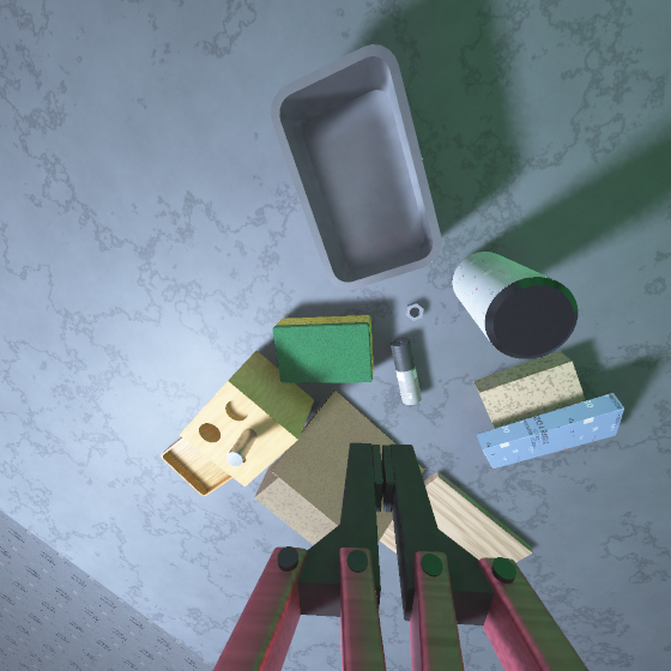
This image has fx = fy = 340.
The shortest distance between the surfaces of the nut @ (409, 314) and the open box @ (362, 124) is 2 inches.
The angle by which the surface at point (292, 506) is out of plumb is 90 degrees.
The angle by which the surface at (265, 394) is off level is 90 degrees.
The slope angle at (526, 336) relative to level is 0 degrees.
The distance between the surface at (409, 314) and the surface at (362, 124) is 7 inches.
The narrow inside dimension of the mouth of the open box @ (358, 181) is 3 inches.
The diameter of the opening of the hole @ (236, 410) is 1 inch.
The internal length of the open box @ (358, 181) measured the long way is 5 inches.
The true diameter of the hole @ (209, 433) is 1 inch.
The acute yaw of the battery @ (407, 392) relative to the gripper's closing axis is 76 degrees.
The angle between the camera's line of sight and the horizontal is 68 degrees.
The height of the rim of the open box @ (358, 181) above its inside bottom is 3 inches.
